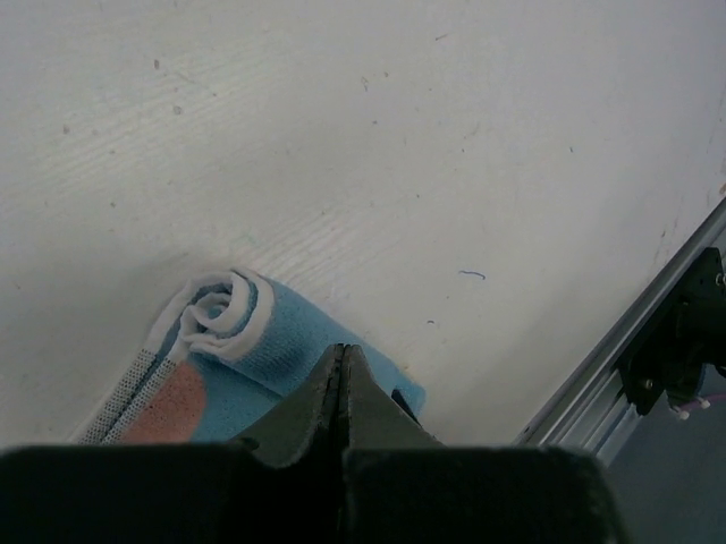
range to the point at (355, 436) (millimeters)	75
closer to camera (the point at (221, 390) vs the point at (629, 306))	point at (221, 390)
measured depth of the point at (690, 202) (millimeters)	451
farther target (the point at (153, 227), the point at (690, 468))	point at (690, 468)
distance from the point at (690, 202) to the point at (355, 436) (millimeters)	513
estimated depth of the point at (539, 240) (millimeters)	323
